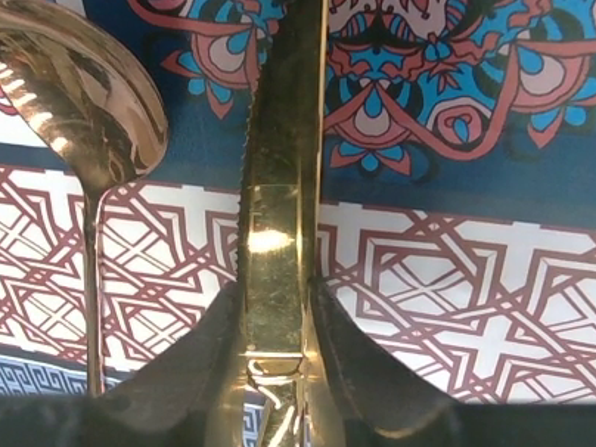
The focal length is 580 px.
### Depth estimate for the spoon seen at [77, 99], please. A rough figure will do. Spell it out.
One hundred eight millimetres

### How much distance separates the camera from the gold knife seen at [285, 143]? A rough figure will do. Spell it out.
One hundred seventeen millimetres

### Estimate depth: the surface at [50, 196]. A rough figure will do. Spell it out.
One hundred fifty-one millimetres

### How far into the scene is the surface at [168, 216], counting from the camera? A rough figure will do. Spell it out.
One hundred forty-six millimetres

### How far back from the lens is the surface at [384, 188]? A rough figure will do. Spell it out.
One hundred twenty-seven millimetres

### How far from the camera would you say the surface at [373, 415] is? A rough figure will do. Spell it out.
Seventy millimetres

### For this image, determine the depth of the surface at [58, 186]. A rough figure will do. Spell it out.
One hundred forty-eight millimetres

